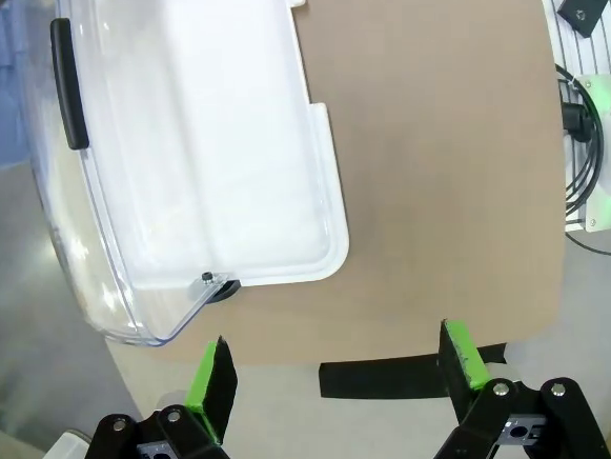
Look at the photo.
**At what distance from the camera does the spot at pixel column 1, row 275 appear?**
183.9 centimetres.

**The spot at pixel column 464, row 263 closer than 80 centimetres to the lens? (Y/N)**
Y

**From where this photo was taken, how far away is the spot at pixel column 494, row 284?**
Estimated at 39.9 centimetres.

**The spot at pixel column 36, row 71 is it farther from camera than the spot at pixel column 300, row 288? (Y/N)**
N

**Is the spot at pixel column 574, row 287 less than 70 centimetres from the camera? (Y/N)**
N

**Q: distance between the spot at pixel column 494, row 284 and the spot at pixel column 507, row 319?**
~5.4 centimetres

